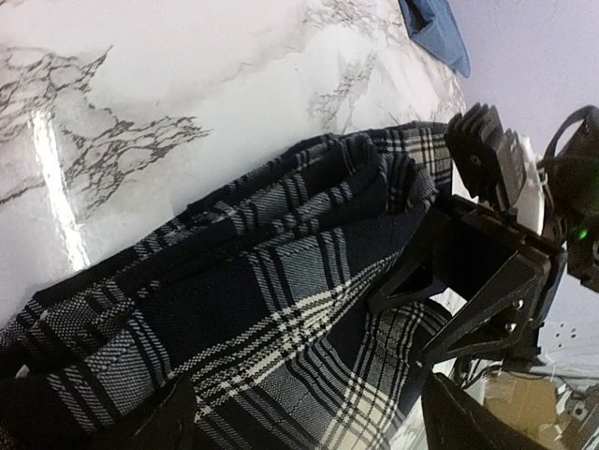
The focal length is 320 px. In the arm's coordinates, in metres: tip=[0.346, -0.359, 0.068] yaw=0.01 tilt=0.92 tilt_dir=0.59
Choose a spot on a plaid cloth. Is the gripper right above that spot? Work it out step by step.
Plaid cloth: pixel (173, 304)
Where the gripper would land: (214, 352)
Error right in the picture ≈ -0.028 m
Error up in the picture ≈ 0.030 m
Picture right, in the arm's axes = (cos(yaw), sin(yaw)) = (cos(0.01), sin(0.01)) = (1.000, 0.010)
Picture up, in the arm's axes = (-sin(yaw), cos(yaw)) = (-0.010, 1.000)
Move = error right × picture right + error up × picture up = -0.028 × (1.000, 0.010) + 0.030 × (-0.010, 1.000) = (-0.028, 0.030) m
Target = tip + move = (0.346, -0.359) + (-0.028, 0.030) = (0.318, -0.329) m
Length of the move = √((-0.028)² + 0.030²) = 0.041 m
Lined up (within 0.02 m)? 0.041 ≥ 0.02, so no
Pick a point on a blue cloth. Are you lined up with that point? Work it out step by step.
Blue cloth: pixel (433, 30)
Where the gripper would land: (214, 352)
Error right in the picture ≈ 0.260 m
Error up in the picture ≈ 0.296 m
Picture right, in the arm's axes = (cos(yaw), sin(yaw)) = (cos(0.01), sin(0.01)) = (1.000, 0.010)
Picture up, in the arm's axes = (-sin(yaw), cos(yaw)) = (-0.010, 1.000)
Move = error right × picture right + error up × picture up = 0.260 × (1.000, 0.010) + 0.296 × (-0.010, 1.000) = (0.257, 0.299) m
Target = tip + move = (0.346, -0.359) + (0.257, 0.299) = (0.603, -0.060) m
Length of the move = √(0.257² + 0.299²) = 0.394 m
Lined up (within 0.02 m)? 0.394 ≥ 0.02, so no
